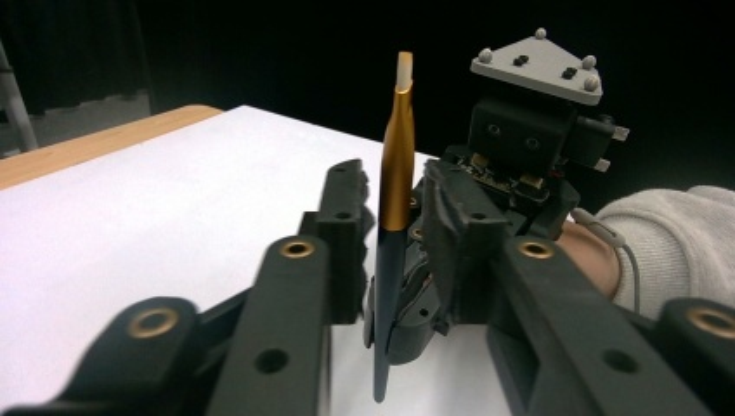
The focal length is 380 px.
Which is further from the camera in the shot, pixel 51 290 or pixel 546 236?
pixel 51 290

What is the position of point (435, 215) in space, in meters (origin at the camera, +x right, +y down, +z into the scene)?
(0.017, 0.002, 0.096)

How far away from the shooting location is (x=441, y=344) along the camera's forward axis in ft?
0.840

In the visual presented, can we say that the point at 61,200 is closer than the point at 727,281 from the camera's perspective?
No

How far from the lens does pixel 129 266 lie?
275 mm

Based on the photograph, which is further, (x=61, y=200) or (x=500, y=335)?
(x=61, y=200)

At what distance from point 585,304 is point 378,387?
4.46 inches

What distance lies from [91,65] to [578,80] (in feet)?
8.350

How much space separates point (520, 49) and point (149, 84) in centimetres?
146.8

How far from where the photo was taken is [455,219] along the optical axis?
0.277 feet

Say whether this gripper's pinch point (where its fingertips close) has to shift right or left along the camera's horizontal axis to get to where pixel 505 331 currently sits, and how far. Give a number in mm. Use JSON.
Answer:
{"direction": "right", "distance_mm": 18}

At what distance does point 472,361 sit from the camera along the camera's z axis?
0.248 metres

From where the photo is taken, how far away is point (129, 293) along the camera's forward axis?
254 mm

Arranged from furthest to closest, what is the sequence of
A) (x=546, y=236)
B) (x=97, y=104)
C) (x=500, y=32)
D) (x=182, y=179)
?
1. (x=97, y=104)
2. (x=500, y=32)
3. (x=182, y=179)
4. (x=546, y=236)

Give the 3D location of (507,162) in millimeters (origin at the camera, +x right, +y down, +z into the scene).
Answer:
(70, -23, 188)

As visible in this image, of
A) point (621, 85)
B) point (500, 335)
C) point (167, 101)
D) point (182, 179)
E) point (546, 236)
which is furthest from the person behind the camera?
point (167, 101)

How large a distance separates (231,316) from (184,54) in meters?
1.385

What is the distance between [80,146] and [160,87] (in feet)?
3.377

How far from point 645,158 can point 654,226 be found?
0.585 meters

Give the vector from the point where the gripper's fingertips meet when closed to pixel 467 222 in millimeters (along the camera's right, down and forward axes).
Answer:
(11, 1, -33)

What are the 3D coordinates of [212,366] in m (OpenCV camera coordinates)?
(-0.026, 0.027, 0.063)

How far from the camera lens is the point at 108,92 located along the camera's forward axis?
7.047 feet

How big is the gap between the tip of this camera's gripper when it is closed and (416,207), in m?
0.071

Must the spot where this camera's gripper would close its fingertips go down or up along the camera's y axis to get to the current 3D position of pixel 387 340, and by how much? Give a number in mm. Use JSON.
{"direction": "down", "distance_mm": 42}

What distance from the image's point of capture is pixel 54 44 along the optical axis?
1832 mm

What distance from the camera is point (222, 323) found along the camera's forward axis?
0.070m

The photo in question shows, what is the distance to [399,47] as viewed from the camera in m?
0.851
